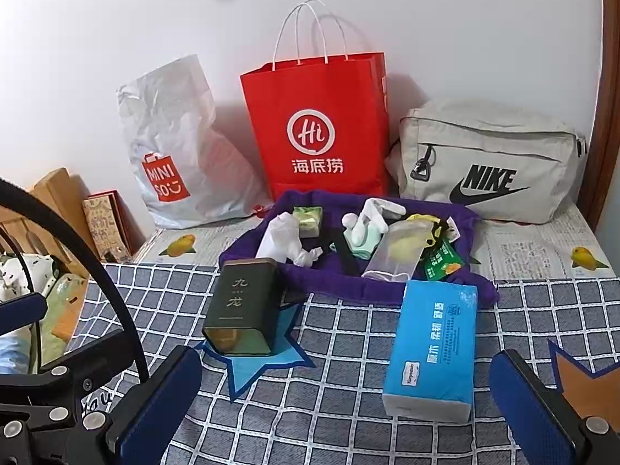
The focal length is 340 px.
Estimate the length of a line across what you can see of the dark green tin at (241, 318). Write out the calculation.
Actual size ≈ 13.4 cm
Opposite edges: (234, 356), (253, 258)
Apparent size = √((253 - 234)² + (356 - 258)²) = 100 px
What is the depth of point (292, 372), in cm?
38.6
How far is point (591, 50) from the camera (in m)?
0.473
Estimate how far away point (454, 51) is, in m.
0.544
